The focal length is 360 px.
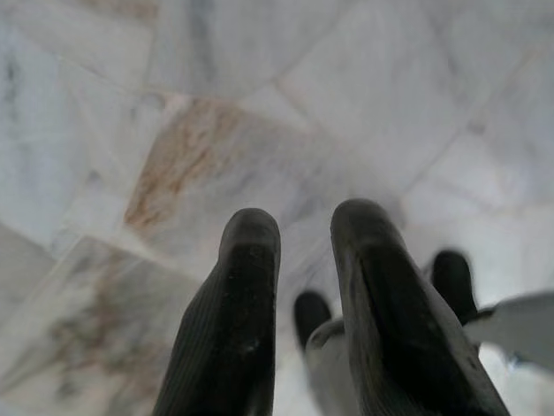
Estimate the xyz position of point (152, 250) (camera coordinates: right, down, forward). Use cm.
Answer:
(-22.2, 7.5, 64.1)

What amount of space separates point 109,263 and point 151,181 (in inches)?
6.39

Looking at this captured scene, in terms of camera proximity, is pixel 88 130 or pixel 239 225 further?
pixel 88 130

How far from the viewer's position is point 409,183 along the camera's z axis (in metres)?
0.651

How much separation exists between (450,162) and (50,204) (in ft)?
2.400

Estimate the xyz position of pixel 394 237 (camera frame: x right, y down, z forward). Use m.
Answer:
(0.027, 0.007, 0.081)

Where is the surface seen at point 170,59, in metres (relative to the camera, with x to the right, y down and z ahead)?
(-0.199, -0.278, 0.673)

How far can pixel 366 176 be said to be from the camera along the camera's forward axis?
2.135 feet

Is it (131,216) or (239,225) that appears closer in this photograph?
(239,225)

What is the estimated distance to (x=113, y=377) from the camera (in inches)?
24.50

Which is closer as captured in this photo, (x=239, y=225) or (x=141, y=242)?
(x=239, y=225)

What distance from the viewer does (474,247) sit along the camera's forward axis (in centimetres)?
64.6

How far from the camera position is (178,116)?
66.1 cm

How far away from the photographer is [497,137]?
66.0 cm

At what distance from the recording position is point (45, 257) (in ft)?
2.097

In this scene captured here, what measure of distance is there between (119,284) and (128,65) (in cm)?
40.3

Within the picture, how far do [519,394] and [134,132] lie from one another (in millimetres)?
845

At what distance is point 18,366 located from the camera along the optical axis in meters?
0.622

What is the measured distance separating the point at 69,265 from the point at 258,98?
1.487ft

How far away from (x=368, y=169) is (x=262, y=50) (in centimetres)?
29.8

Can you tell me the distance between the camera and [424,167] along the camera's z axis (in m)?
0.654
